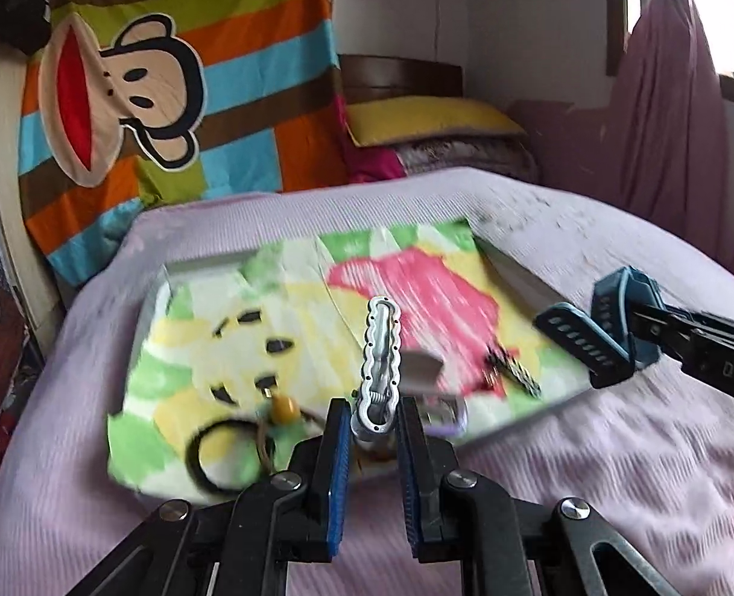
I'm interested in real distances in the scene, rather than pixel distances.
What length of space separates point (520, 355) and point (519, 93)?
151.0 centimetres

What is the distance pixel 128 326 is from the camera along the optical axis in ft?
0.914

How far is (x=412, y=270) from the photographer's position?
1.238 feet

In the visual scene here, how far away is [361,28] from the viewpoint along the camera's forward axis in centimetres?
137.6

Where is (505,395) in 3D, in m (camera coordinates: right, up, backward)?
(0.100, -0.070, -0.249)

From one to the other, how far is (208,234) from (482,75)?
5.467 feet

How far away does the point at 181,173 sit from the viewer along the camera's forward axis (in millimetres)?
1135

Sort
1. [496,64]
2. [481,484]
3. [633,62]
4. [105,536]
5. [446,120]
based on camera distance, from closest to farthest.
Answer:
[481,484]
[105,536]
[633,62]
[446,120]
[496,64]

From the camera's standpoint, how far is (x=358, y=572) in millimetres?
147

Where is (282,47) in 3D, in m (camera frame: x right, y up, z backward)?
(-0.336, 0.998, -1.205)

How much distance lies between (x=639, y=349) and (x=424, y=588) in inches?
6.39

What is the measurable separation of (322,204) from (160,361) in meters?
0.324

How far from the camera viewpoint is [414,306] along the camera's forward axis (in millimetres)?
339

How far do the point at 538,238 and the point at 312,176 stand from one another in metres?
1.033

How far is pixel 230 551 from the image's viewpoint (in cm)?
5.0

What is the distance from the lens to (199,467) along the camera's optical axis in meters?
0.178

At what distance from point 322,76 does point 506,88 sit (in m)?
0.819

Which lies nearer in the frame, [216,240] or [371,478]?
[371,478]

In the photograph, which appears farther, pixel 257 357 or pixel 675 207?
pixel 675 207

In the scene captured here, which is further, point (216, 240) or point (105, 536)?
point (216, 240)

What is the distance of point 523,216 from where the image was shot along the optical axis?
0.483 m

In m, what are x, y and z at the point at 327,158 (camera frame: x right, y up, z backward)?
(-0.143, 0.507, -1.282)

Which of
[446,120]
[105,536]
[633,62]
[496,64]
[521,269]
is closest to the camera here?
[105,536]
